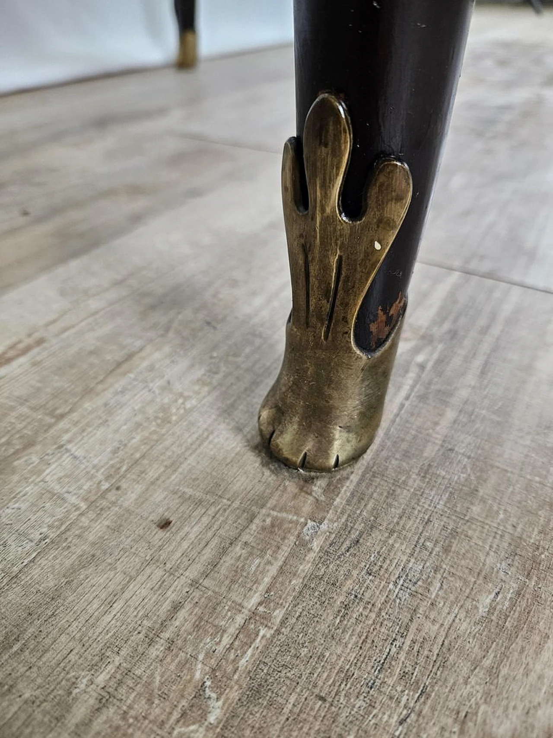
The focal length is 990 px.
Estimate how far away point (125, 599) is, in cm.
22.0
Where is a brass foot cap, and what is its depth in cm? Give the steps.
Location: (326, 404)
Opposite edges: (276, 456), (402, 319)
Size in the image = √((402 - 276)² + (456 - 319)²) = 186 px
Physical size ≈ 4.7 cm
Distance = focal length × physical size / size in the image = 990 × 4.7 / 186 = 25.0 cm
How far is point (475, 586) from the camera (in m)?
0.226
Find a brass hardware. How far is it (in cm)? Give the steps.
Location: (332, 297)
Opposite edges: (321, 468), (341, 103)
Size in the image = √((341 - 321)² + (468 - 103)²) = 366 px
Physical size ≈ 8.6 cm
Distance = focal length × physical size / size in the image = 990 × 8.6 / 366 = 23.3 cm
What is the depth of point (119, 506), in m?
0.243
